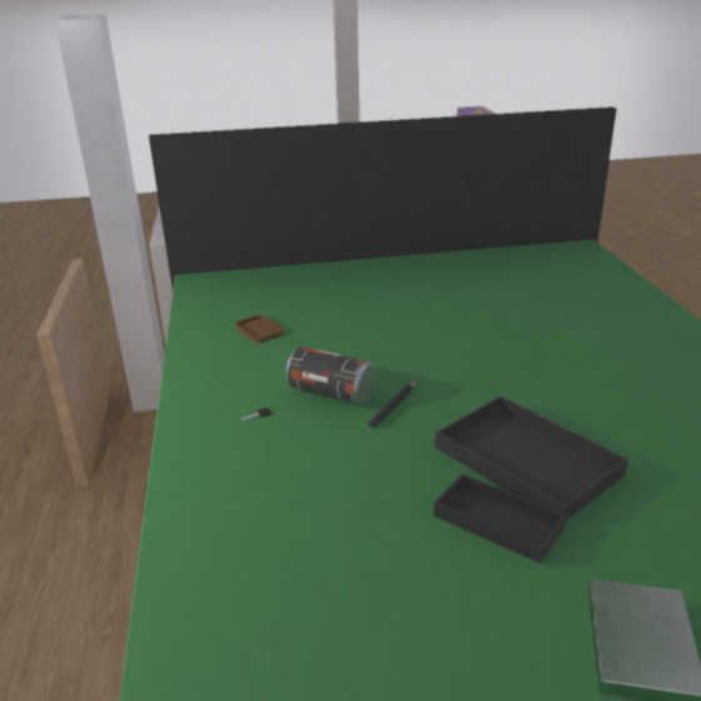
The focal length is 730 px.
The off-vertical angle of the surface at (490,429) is 90 deg.
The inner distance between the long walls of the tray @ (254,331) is 5.5 cm.
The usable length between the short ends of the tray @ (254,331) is 8.1 cm.
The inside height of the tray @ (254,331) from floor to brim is 0.8 cm.
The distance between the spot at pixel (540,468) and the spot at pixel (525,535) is 12.8 cm.
